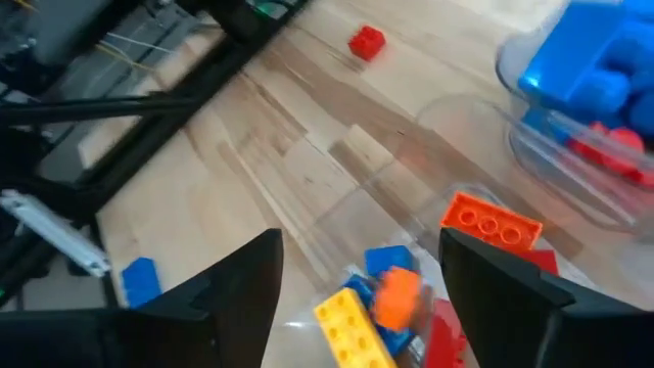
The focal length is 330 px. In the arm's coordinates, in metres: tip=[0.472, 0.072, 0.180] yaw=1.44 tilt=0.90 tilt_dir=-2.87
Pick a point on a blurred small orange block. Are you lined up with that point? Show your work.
Blurred small orange block: pixel (393, 289)
Spot straight below the gripper: (451, 301)
Error right in the picture ≈ -0.032 m
Error up in the picture ≈ 0.005 m
Picture right, in the arm's axes = (cos(yaw), sin(yaw)) = (cos(1.44), sin(1.44)) = (0.130, 0.991)
Picture up, in the arm's axes = (-sin(yaw), cos(yaw)) = (-0.991, 0.130)
Move = error right × picture right + error up × picture up = -0.032 × (0.130, 0.991) + 0.005 × (-0.991, 0.130) = (-0.009, -0.031) m
New position = tip + move = (0.472, 0.072) + (-0.009, -0.031) = (0.463, 0.041) m
Length of the move = √((-0.009)² + (-0.031)²) = 0.032 m
Lined up (within 0.02 m)? 0.032 ≥ 0.02, so no
